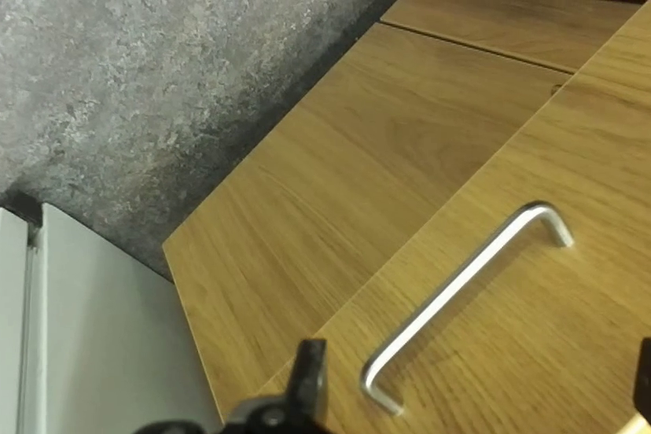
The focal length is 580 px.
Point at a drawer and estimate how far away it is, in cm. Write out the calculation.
Location: (419, 103)
Edges: (192, 332), (473, 49)
Span in pixels = sqrt((473 - 192)**2 + (332 - 49)**2) = 399 px
Real span ~ 45.2 cm
Depth = focal length * real span / span in pixels = 580 * 45.2 / 399 = 65.7 cm
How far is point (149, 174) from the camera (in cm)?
92.7
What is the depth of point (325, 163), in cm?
69.9
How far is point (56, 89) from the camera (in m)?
0.819
